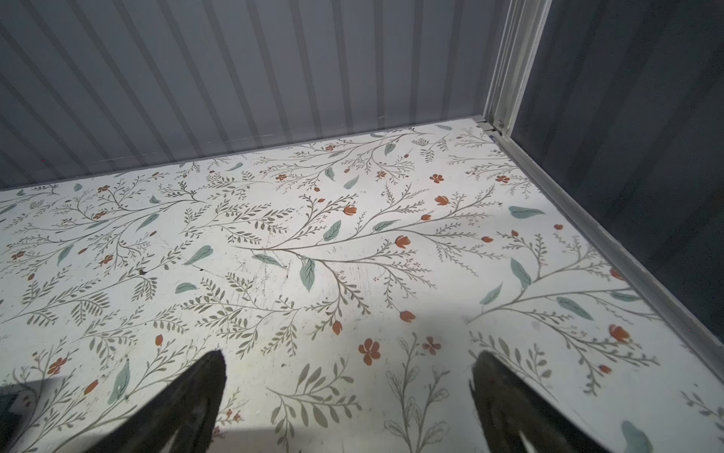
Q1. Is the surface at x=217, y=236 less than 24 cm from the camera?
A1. No

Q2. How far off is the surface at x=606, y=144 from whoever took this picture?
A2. 27.6 cm

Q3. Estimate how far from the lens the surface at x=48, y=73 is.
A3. 37.6 cm

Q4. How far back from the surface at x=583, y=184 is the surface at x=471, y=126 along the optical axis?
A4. 8.3 cm

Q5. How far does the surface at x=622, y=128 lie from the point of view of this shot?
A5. 25.7 cm

